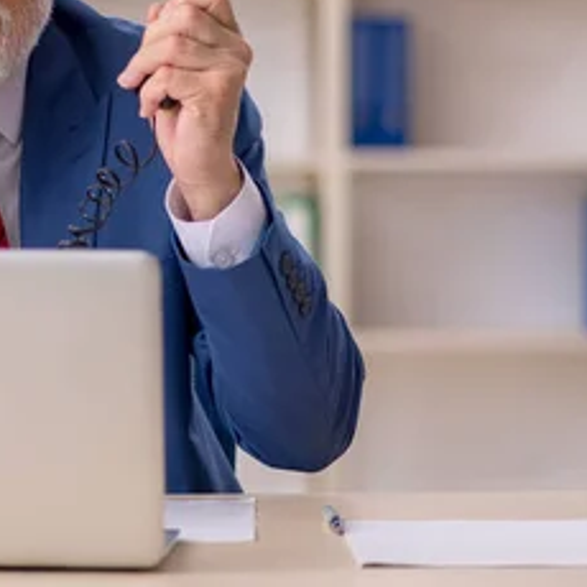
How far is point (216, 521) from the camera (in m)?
1.570
